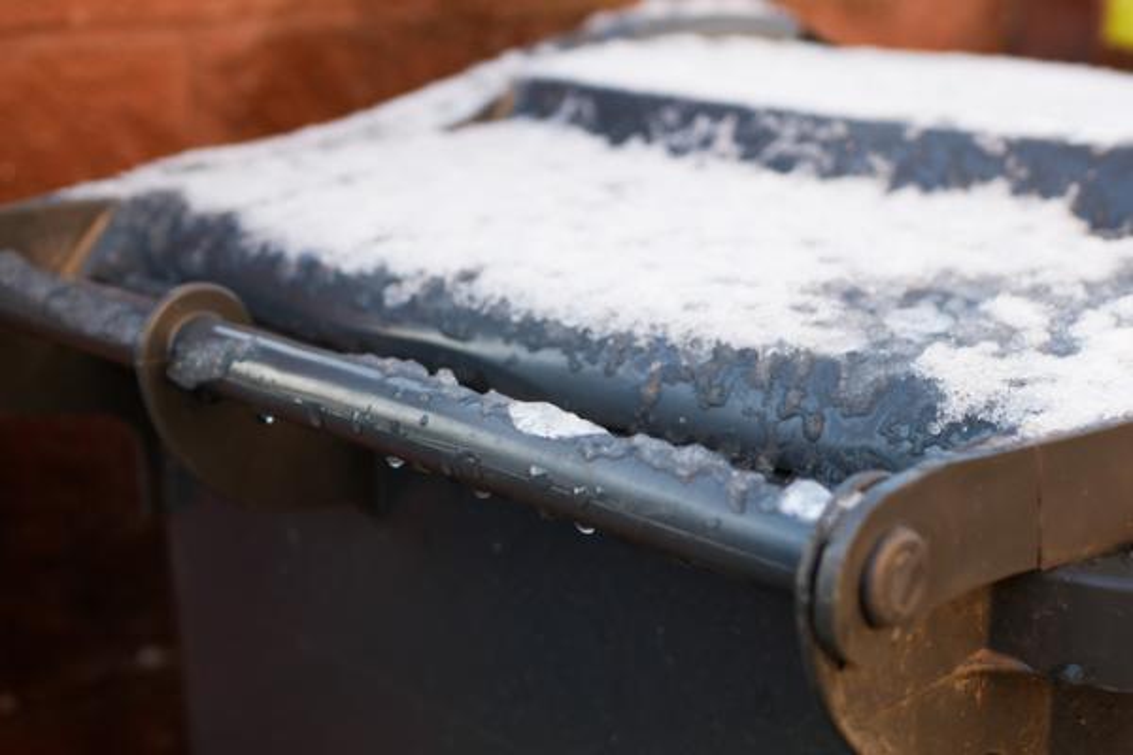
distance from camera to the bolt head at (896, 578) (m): 0.549
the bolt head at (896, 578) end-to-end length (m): 0.025
